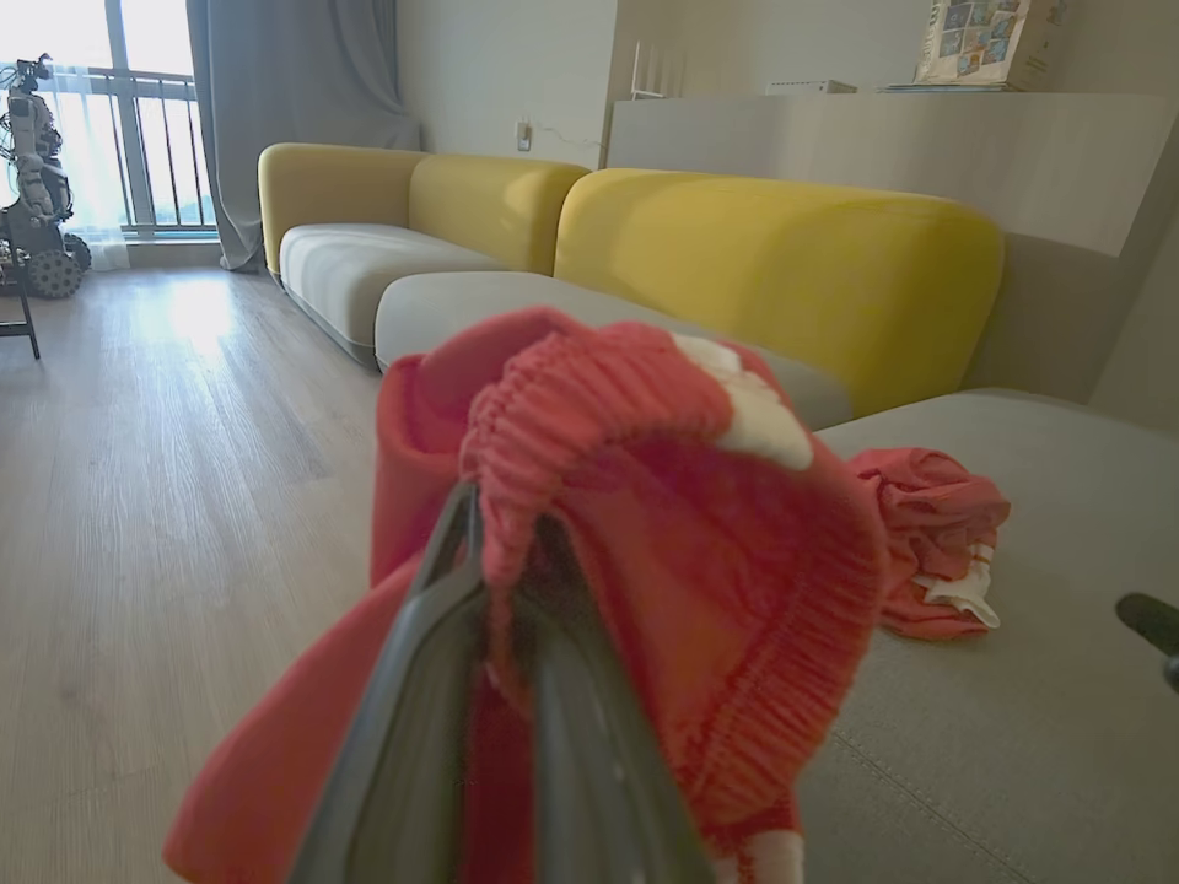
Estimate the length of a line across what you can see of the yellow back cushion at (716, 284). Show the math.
Actual size ≈ 114.8 cm
Edges: (556, 265), (987, 316)
Size in the image = sqrt((987 - 556)^2 + (316 - 265)^2) = 434 px
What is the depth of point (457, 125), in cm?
313.3
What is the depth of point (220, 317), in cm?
248.4
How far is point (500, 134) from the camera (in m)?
2.780
